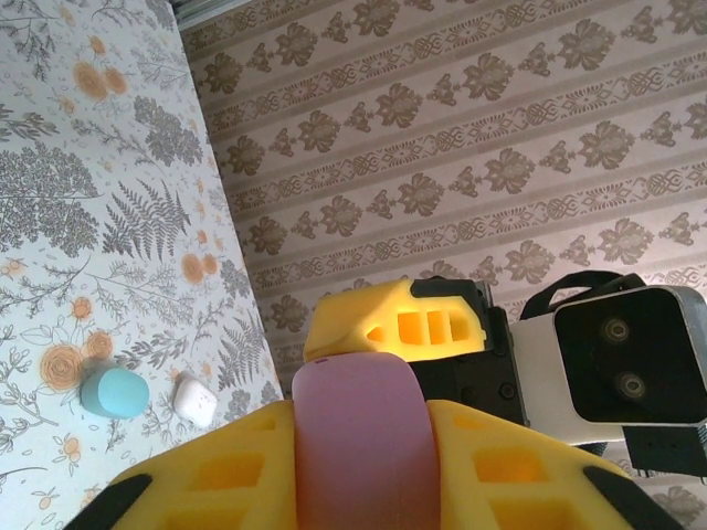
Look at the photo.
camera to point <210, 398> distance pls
Looks like 51 cm.
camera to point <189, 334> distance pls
Looks like 53 cm.
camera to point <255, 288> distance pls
Looks like 77 cm.
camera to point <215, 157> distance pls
Looks like 75 cm.
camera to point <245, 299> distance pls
Looks like 67 cm.
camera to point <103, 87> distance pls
Looks like 48 cm.
